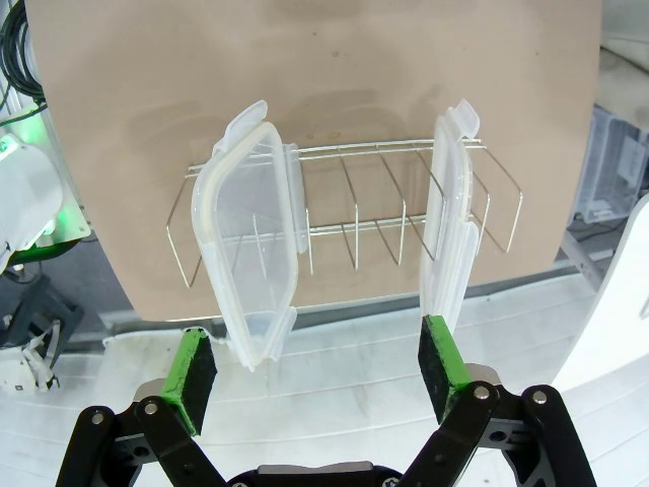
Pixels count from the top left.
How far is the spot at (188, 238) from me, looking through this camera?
Its depth is about 15.6 inches.

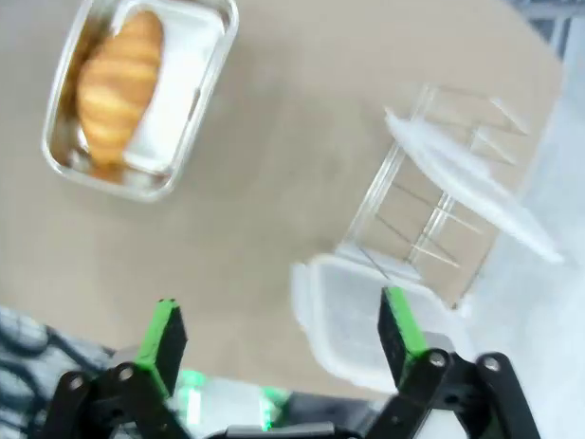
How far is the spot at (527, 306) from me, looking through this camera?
Its depth is about 45.8 inches.

